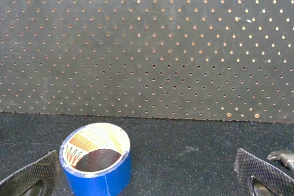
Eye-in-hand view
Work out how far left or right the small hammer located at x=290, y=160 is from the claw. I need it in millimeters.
Should be 201 millimeters to the right.
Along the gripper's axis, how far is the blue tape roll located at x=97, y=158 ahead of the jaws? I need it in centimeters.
The blue tape roll located at x=97, y=158: 13.0 centimeters.
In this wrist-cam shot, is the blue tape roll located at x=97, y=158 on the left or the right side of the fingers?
That's left.
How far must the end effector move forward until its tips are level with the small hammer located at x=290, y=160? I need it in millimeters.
The small hammer located at x=290, y=160 is 118 millimeters ahead.
